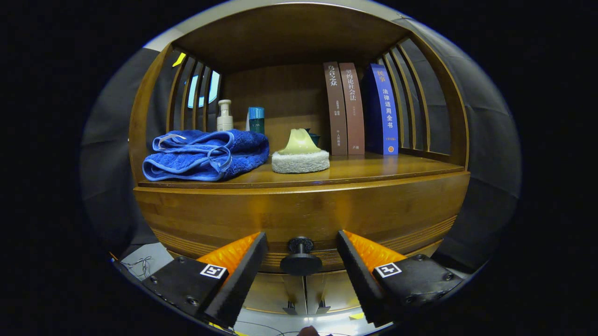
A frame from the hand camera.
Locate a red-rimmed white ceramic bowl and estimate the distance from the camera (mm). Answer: No red-rimmed white ceramic bowl in view
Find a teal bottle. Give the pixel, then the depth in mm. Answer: (256, 119), 326 millimetres
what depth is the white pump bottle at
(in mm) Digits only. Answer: 324
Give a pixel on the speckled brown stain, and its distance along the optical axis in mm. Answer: Not in frame
